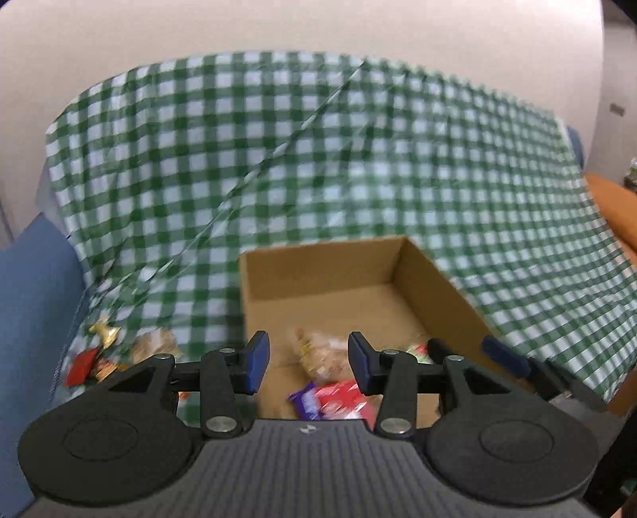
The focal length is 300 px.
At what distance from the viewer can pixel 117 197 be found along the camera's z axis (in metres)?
0.494

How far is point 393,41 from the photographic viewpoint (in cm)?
58.6

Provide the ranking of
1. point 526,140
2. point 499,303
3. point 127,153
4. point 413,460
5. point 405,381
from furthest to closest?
point 526,140
point 499,303
point 127,153
point 405,381
point 413,460

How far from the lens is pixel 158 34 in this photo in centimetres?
46.3

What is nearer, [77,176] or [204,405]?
[204,405]

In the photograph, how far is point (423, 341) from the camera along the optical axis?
16.81 inches

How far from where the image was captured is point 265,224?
59.1 cm

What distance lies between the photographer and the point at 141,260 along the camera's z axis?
1.837 ft

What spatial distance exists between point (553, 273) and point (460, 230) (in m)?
0.333

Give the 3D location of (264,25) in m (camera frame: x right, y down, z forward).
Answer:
(-0.105, -0.558, 0.512)

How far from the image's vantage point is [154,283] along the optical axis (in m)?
0.500

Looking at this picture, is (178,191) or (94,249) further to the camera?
(178,191)

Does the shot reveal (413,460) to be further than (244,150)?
No

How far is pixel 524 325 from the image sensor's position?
488mm

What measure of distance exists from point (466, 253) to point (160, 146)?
0.728 metres

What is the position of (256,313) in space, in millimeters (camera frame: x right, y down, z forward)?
(-85, 75, 462)

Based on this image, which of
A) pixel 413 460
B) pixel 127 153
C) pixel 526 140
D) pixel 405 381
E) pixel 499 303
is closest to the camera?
pixel 413 460

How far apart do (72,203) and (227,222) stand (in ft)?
1.076

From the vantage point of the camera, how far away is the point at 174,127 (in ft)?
1.660

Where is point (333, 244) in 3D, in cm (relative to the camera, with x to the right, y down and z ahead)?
(3.6, -3.3, 45.0)

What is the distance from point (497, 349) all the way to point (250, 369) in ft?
0.727

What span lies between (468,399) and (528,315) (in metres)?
0.628

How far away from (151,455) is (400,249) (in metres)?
0.490
